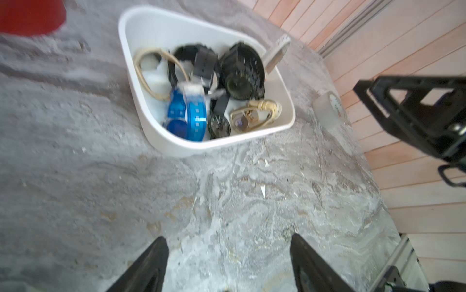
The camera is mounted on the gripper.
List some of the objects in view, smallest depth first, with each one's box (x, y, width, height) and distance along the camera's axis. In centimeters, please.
white plastic bin: [118, 6, 177, 151]; 17.5 cm
black wristwatch: [168, 44, 52, 50]; 18.1 cm
beige cable: [133, 47, 57, 54]; 19.1 cm
black wristwatch: [219, 42, 46, 58]; 23.0 cm
black wristwatch: [207, 93, 24, 46]; 23.3 cm
beige cable: [230, 100, 52, 33]; 23.3 cm
white tape roll: [312, 91, 35, 39]; 44.2 cm

